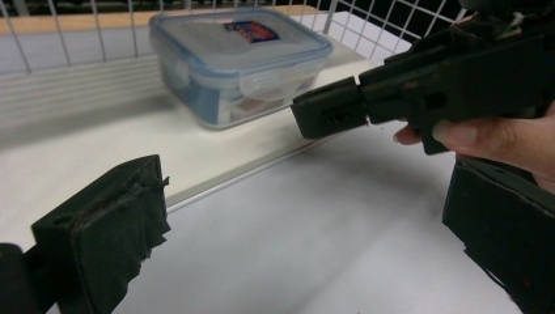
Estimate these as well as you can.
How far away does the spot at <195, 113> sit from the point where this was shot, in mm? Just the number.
199
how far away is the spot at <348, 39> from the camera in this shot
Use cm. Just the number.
40.6
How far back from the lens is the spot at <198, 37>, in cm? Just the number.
18.9
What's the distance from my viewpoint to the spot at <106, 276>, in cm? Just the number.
6.3
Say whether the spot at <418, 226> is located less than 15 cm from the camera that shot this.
no
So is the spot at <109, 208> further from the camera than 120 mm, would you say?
no
